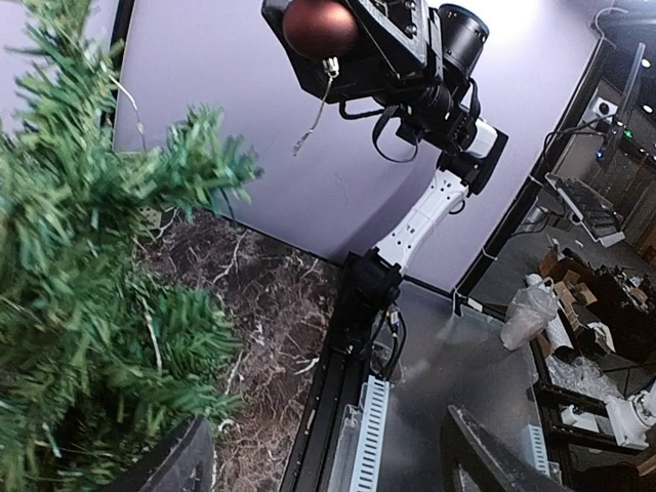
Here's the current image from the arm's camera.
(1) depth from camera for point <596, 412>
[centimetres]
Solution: Around 63.3 cm
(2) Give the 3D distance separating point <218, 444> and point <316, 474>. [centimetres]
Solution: Around 40.5 cm
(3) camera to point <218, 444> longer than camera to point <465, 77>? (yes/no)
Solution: Yes
